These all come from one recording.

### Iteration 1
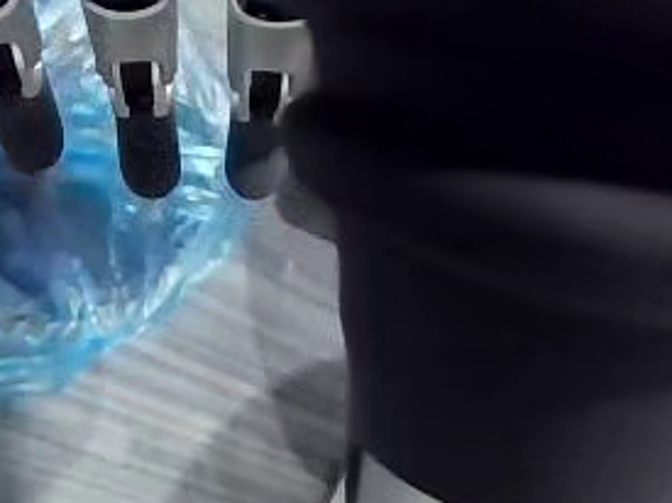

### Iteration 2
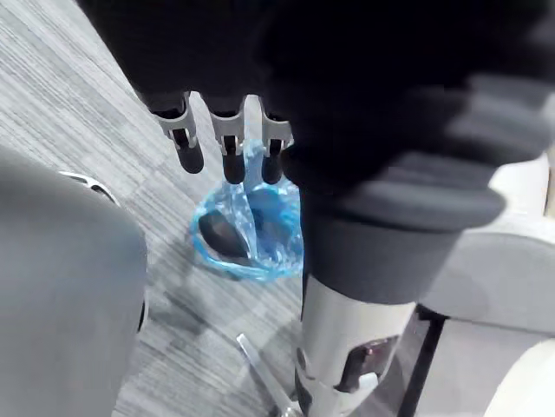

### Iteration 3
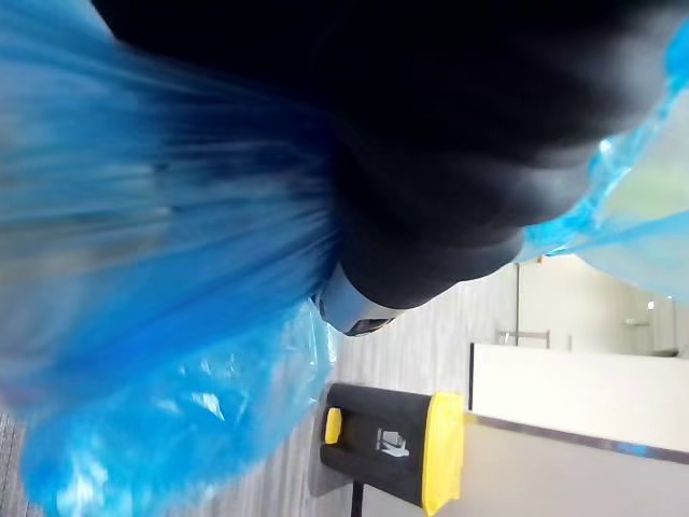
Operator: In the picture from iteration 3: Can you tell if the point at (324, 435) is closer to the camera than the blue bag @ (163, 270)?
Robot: no
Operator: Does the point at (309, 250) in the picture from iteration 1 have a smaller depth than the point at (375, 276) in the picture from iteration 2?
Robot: no
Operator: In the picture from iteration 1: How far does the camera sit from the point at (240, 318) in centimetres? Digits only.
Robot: 71.5
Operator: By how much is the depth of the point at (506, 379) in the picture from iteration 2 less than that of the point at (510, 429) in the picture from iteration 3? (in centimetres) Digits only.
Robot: 89.1
